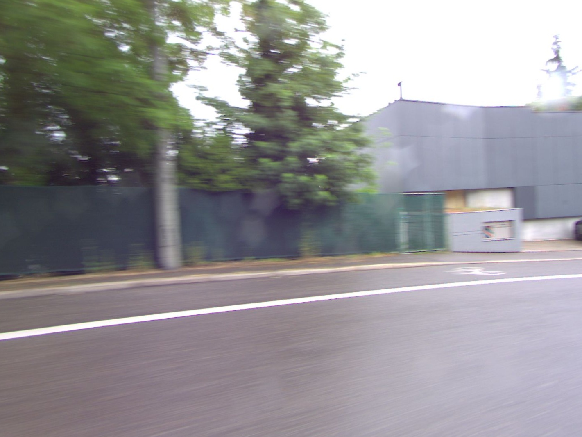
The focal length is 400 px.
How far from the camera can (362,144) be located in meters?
11.0

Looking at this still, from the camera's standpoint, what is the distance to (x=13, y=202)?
752 cm

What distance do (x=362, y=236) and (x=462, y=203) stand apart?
6390 millimetres

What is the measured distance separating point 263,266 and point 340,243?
347 cm

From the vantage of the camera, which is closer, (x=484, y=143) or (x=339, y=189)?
(x=339, y=189)

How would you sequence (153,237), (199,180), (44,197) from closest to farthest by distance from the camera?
1. (44,197)
2. (153,237)
3. (199,180)

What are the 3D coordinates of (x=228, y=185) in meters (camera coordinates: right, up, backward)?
(-1.56, 0.77, -9.88)

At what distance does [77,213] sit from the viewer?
8.26m

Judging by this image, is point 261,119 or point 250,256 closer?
point 261,119

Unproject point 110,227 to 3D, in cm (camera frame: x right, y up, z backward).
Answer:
(-392, -18, -853)

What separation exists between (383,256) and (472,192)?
937 centimetres

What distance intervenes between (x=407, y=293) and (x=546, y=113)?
53.5ft

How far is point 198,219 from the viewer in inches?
375

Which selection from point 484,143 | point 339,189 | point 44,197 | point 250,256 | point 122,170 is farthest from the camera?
point 484,143

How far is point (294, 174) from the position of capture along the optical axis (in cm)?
1046

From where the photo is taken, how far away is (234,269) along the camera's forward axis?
8384 mm

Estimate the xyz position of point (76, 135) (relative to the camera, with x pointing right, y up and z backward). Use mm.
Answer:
(-6765, 2522, -12297)

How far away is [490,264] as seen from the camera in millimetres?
10614

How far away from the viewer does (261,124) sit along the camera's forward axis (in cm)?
986

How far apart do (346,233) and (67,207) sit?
7.16m

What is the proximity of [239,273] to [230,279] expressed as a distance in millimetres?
344

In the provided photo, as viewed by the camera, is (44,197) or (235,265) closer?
(44,197)

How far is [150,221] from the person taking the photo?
8879mm
